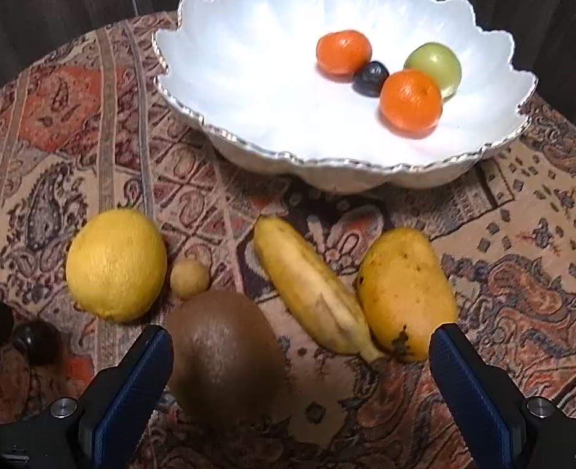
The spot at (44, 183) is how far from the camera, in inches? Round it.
10 inches
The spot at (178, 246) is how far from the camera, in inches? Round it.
9 inches
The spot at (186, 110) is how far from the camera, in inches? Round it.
8 inches
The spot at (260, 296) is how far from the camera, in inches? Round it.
8 inches
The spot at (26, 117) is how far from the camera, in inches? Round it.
12 inches
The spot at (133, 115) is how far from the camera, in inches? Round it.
12 inches
